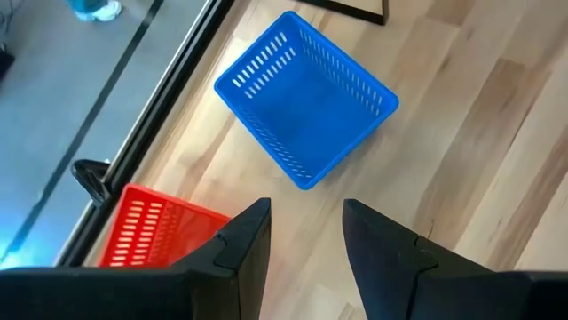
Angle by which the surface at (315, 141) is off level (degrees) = 3
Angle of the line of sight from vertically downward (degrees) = 22
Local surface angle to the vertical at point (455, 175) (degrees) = 90
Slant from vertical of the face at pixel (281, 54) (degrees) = 9
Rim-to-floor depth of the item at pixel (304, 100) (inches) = 2
